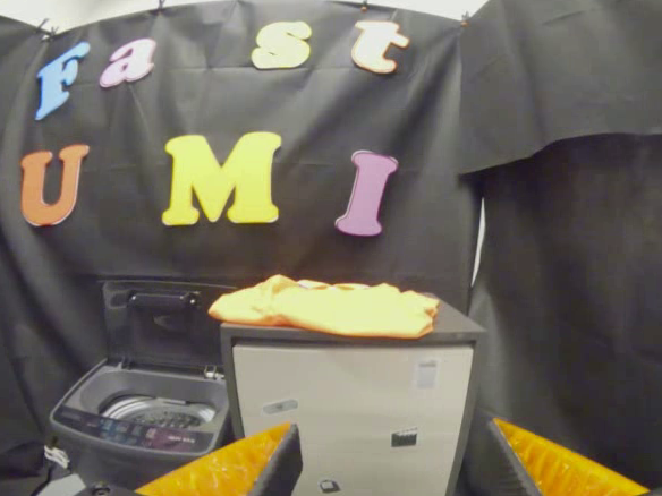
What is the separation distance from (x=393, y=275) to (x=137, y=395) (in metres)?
0.815

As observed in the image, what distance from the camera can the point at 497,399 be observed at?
90.6cm

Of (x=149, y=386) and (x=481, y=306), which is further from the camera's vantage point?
(x=481, y=306)

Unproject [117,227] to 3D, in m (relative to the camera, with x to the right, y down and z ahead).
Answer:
(-0.700, -0.098, 1.033)

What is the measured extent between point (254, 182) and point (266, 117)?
0.245 metres

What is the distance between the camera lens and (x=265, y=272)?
1.069 metres

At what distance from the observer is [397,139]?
43.00 inches

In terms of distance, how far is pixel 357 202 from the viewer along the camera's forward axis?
1086 millimetres

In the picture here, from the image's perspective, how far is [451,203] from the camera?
3.504ft

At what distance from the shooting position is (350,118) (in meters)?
1.086

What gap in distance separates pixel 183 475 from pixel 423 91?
125.8 centimetres

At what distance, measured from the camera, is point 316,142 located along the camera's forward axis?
3.529 feet

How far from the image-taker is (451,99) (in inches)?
43.01

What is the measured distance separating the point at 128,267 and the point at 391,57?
3.794 feet

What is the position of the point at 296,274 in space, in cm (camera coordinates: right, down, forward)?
(-10.3, 8.8, 107.7)

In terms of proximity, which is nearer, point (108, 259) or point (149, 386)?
point (149, 386)
